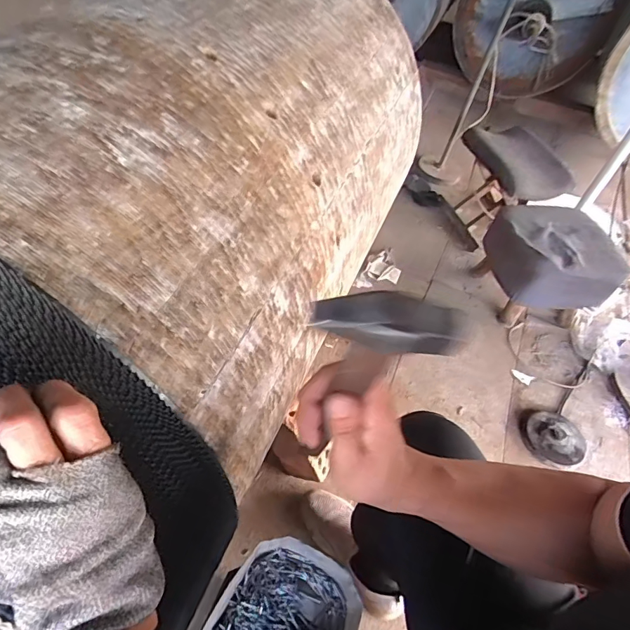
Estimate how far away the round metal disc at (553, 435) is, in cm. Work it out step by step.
Opposite edges: (522, 440), (585, 440)
Physical size ≈ 15.4 cm
Apparent size = 585 - 522 = 63 px
Focal length ≈ 450 px
Distance from the camera = focal length × physical size / apparent size = 450 × 15.4 / 63 = 110.0 cm
